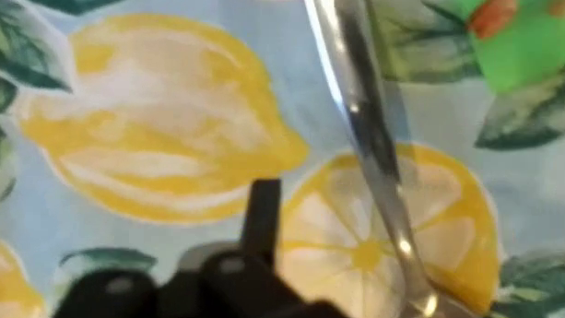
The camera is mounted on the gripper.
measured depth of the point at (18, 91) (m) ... 0.21
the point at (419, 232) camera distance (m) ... 0.20
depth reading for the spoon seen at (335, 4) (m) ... 0.18
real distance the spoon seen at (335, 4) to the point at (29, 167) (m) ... 0.11
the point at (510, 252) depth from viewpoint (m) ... 0.20
